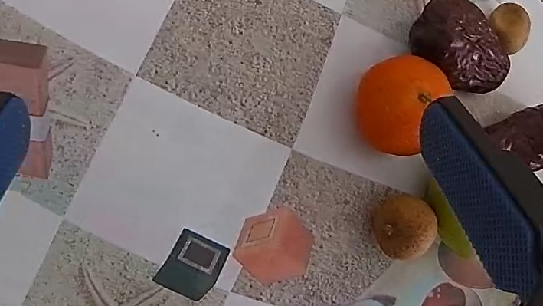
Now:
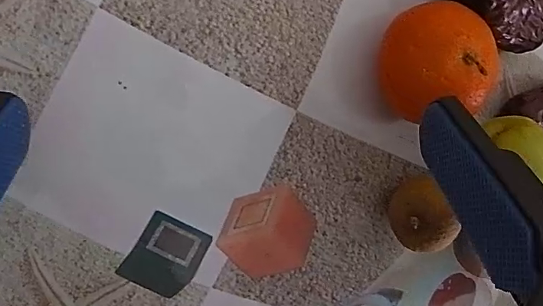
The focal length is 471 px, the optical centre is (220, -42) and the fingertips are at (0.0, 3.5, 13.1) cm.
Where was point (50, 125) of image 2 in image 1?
[101, 165]
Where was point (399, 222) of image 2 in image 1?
[380, 233]
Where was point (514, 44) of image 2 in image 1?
[473, 86]
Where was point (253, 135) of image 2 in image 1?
[257, 169]
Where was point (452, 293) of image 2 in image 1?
[442, 300]
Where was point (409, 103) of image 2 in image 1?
[381, 138]
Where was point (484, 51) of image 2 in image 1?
[435, 90]
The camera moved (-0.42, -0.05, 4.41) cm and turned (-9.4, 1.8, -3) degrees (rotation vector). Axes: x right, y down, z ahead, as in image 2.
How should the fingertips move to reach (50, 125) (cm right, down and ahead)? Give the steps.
Same point in image 1: (101, 165)
Lens distortion: too large to triangulate
Estimated depth: about 11.8 cm
Right of the camera: about -4.7 cm
Down from the camera: about 4.6 cm
Offset = (right, down, depth) - fingertips = (-4.7, 4.6, 11.8) - (0.0, 3.5, 13.1) = (-4.7, 1.1, -1.3) cm
Would closing now pinch that exact spot? maybe
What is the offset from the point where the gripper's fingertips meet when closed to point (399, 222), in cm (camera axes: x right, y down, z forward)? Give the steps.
Same point in image 1: (380, 233)
Lens distortion: too large to triangulate
Estimated depth: about 12.1 cm
Right of the camera: about 5.5 cm
Down from the camera: about 8.1 cm
Offset = (right, down, depth) - fingertips = (5.5, 8.1, 12.1) - (0.0, 3.5, 13.1) = (5.5, 4.6, -1.0) cm
Would closing now pinch that exact spot? no
